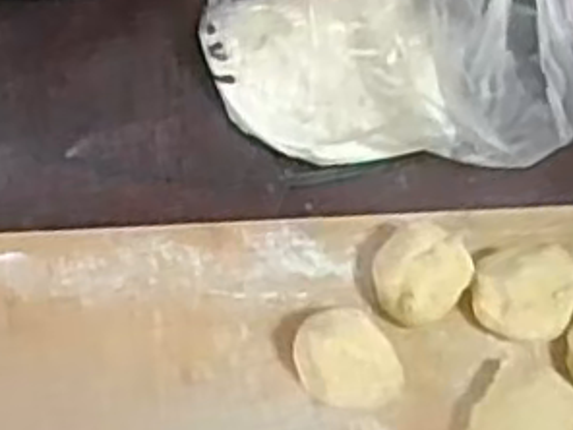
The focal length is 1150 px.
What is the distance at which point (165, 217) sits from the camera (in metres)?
0.60

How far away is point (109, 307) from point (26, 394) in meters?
0.06

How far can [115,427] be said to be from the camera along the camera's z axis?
53.8 centimetres

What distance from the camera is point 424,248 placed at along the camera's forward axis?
1.827 feet

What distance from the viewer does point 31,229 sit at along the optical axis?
0.58 m

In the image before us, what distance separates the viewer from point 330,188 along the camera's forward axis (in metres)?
0.63

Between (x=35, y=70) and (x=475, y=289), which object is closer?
(x=475, y=289)

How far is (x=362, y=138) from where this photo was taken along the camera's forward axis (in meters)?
0.62

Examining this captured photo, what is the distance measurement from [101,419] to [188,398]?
42 millimetres

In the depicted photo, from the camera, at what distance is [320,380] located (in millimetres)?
542

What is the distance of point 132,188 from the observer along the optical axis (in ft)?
2.00

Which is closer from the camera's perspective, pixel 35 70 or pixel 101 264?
pixel 101 264

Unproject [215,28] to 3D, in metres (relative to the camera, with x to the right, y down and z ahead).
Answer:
(-0.038, -0.100, 0.615)

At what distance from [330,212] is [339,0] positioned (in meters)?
0.13

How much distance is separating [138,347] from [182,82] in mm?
161

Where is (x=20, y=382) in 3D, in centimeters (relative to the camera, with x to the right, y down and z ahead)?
(-12.5, 7.9, 54.1)

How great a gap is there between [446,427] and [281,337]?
0.287ft

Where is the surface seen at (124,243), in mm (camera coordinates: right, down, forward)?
(-81, 14, 578)

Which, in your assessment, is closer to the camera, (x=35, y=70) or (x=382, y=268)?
(x=382, y=268)

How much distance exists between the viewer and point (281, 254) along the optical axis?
1.921ft

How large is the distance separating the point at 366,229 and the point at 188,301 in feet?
0.33
